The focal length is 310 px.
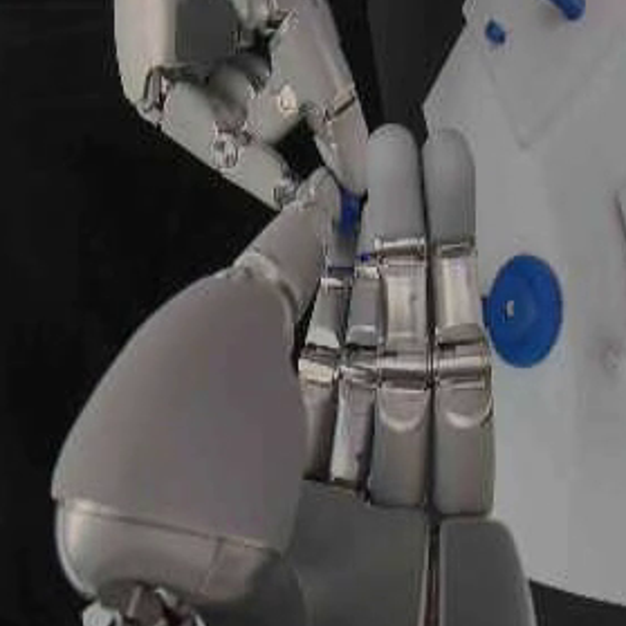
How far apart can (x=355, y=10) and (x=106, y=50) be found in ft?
2.33

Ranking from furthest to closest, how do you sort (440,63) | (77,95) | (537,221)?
(77,95) > (440,63) > (537,221)

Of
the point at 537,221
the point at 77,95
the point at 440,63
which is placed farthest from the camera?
the point at 77,95

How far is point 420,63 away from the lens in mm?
328

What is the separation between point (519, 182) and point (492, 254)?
0.05 meters

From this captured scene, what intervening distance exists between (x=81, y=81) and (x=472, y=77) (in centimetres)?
87.9

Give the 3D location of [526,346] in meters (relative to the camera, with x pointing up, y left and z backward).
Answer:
(-0.018, -0.138, -0.174)

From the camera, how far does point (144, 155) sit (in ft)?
1.84

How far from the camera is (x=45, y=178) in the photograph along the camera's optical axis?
1.653ft

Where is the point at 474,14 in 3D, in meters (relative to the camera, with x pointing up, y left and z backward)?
(0.208, -0.153, -0.206)

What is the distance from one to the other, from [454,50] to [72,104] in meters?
0.83

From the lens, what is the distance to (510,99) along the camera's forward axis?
18.8 cm

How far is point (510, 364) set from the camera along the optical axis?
0.19 meters

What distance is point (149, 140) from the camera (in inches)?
22.48

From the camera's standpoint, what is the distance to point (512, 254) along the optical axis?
0.20 metres

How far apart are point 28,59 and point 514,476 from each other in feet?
4.15

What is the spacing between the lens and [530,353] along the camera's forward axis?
0.563 feet

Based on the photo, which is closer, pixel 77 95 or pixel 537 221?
pixel 537 221

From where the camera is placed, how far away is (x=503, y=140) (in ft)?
0.67

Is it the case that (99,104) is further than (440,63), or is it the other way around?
(99,104)

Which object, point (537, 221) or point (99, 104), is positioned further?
point (99, 104)

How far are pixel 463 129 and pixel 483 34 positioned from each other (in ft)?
0.24

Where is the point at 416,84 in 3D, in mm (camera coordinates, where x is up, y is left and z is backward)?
(230, -138, -342)
